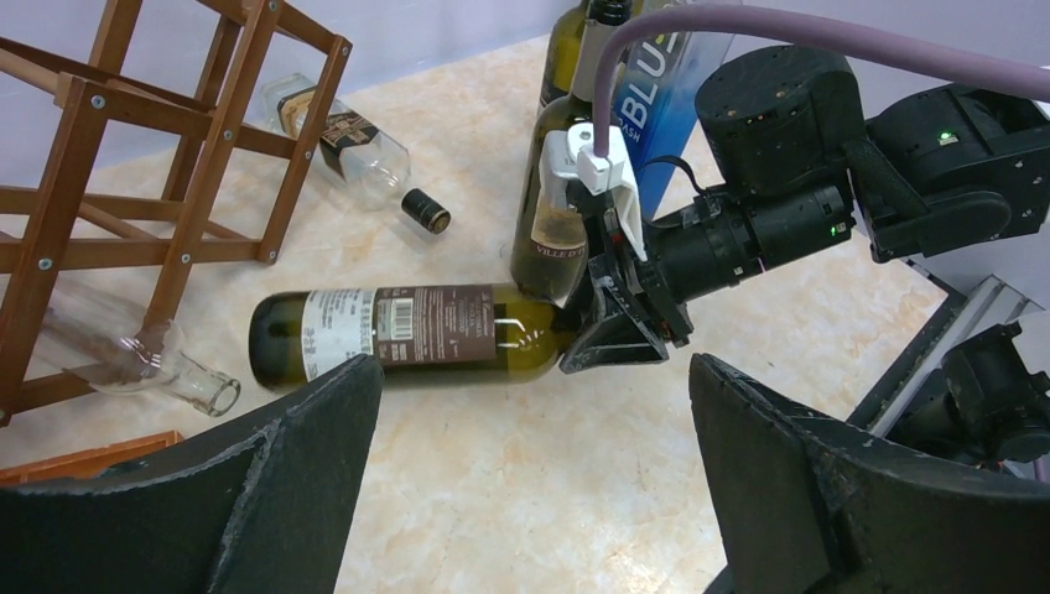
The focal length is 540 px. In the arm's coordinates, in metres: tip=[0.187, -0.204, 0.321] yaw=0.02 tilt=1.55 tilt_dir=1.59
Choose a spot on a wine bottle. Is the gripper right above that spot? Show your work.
Wine bottle: pixel (468, 333)
Where the gripper would land: (481, 587)
Error right in the picture ≈ -0.022 m
Error up in the picture ≈ 0.126 m
Picture right, in the arm's axes = (cos(yaw), sin(yaw)) = (cos(0.02), sin(0.02)) = (1.000, 0.020)
Picture up, in the arm's axes = (-sin(yaw), cos(yaw)) = (-0.020, 1.000)
Move = error right × picture right + error up × picture up = -0.022 × (1.000, 0.020) + 0.126 × (-0.020, 1.000) = (-0.025, 0.126) m
Goal = tip + move = (0.187, -0.204) + (-0.025, 0.126) = (0.162, -0.078) m
Distance to move = √((-0.025)² + 0.126²) = 0.128 m
Lined up (within 0.02 m)? 0.128 ≥ 0.02, so no
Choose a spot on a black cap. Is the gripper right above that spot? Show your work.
Black cap: pixel (421, 207)
Where the gripper would land: (481, 587)
Error right in the picture ≈ -0.084 m
Error up in the picture ≈ 0.338 m
Picture right, in the arm's axes = (cos(yaw), sin(yaw)) = (cos(0.02), sin(0.02)) = (1.000, 0.020)
Picture up, in the arm's axes = (-sin(yaw), cos(yaw)) = (-0.020, 1.000)
Move = error right × picture right + error up × picture up = -0.084 × (1.000, 0.020) + 0.338 × (-0.020, 1.000) = (-0.091, 0.336) m
Goal = tip + move = (0.187, -0.204) + (-0.091, 0.336) = (0.096, 0.132) m
Distance to move = √((-0.091)² + 0.336²) = 0.348 m
Lined up (within 0.02 m)? 0.348 ≥ 0.02, so no
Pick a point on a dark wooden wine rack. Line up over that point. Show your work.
Dark wooden wine rack: pixel (99, 98)
Where the gripper would land: (481, 587)
Error right in the picture ≈ -0.248 m
Error up in the picture ≈ 0.207 m
Picture right, in the arm's axes = (cos(yaw), sin(yaw)) = (cos(0.02), sin(0.02)) = (1.000, 0.020)
Picture up, in the arm's axes = (-sin(yaw), cos(yaw)) = (-0.020, 1.000)
Move = error right × picture right + error up × picture up = -0.248 × (1.000, 0.020) + 0.207 × (-0.020, 1.000) = (-0.252, 0.202) m
Goal = tip + move = (0.187, -0.204) + (-0.252, 0.202) = (-0.065, -0.002) m
Distance to move = √((-0.252)² + 0.202²) = 0.323 m
Lined up before the move (within 0.02 m)? 0.323 ≥ 0.02, so no
